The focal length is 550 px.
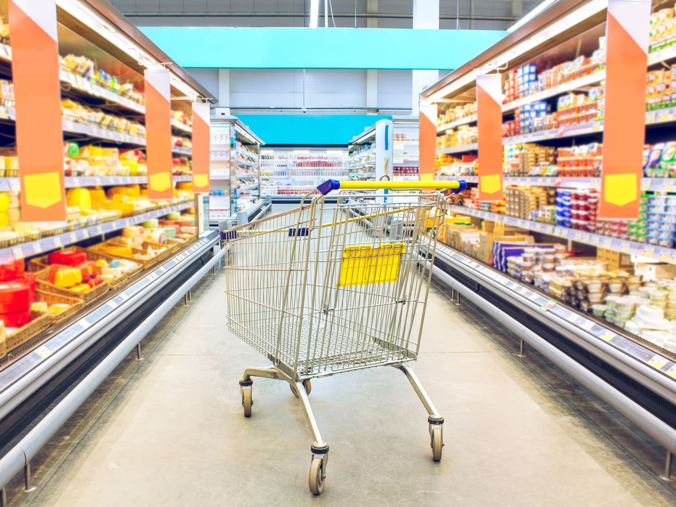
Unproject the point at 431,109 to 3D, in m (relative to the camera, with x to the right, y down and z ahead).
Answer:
(1.00, -1.55, 5.94)

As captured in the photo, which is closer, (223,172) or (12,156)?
(12,156)

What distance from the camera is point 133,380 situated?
3172 mm

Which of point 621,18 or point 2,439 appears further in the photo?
point 621,18

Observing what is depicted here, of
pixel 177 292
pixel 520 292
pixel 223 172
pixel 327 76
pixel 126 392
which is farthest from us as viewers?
pixel 327 76

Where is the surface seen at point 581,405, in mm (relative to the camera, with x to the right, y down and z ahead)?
(1246, 777, 2841)

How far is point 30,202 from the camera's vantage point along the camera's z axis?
7.94 ft

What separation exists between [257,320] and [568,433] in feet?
5.09

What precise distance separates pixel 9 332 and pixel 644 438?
2857 millimetres

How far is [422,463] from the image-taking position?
2276 millimetres

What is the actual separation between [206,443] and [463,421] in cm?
122

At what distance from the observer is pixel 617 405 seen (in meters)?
2.29

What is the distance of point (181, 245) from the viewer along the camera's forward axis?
5592 mm

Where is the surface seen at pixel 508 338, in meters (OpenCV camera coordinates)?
(1.25, 0.62, 4.06)

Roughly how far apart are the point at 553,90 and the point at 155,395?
3288mm

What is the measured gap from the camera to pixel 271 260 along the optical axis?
8.73ft

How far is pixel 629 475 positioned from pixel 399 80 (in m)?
18.9

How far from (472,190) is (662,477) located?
13.5ft

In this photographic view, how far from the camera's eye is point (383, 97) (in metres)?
19.7

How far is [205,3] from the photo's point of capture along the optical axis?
1846cm

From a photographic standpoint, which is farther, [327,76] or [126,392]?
[327,76]

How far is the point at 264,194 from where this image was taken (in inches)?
684

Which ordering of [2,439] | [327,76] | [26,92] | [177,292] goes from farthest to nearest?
[327,76]
[177,292]
[26,92]
[2,439]
